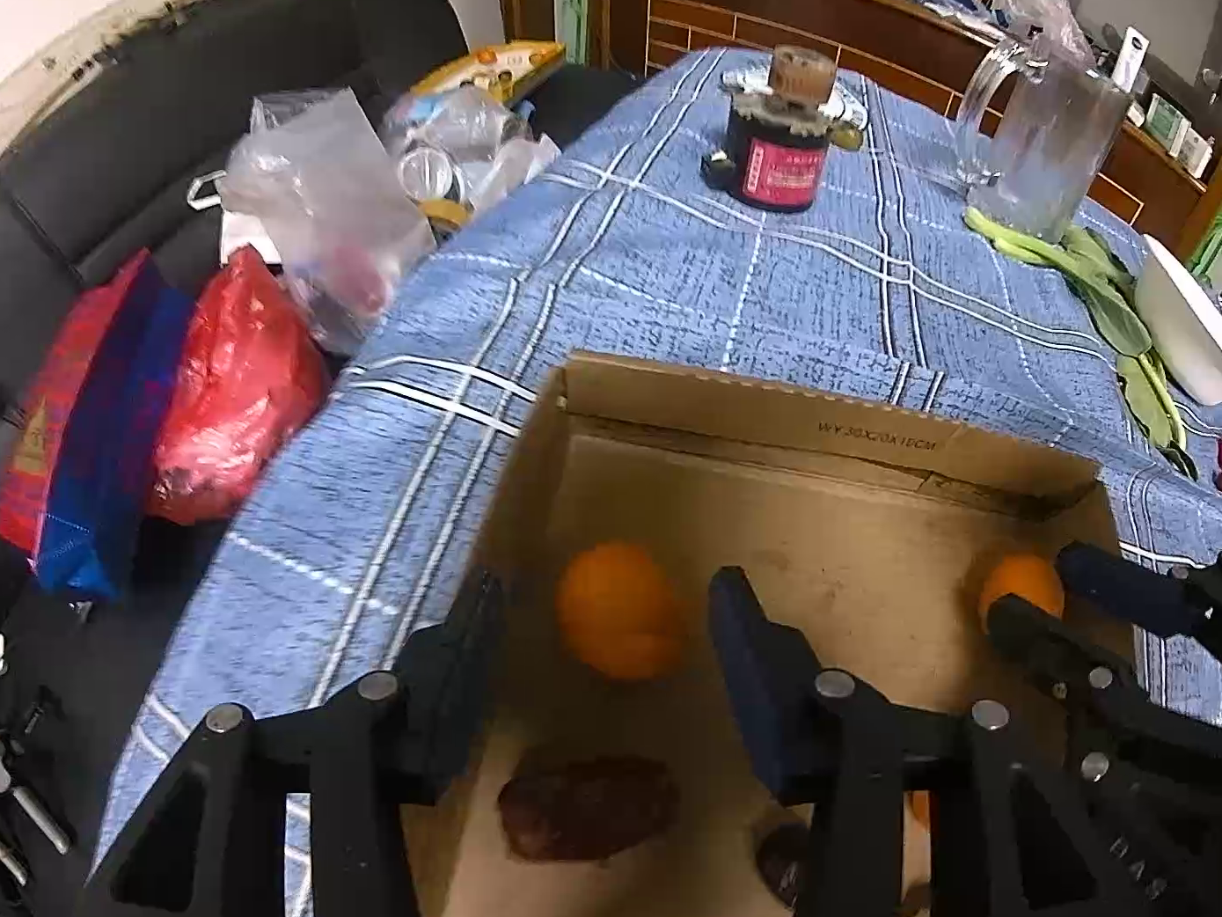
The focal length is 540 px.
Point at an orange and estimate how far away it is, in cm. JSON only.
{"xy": [621, 618], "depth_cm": 12.1}
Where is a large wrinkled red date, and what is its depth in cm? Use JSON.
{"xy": [588, 809], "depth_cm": 10.3}
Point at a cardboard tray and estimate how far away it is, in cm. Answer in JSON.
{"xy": [866, 519], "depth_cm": 16.8}
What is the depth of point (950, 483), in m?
0.163
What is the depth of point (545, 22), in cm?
103.5
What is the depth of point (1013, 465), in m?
0.147
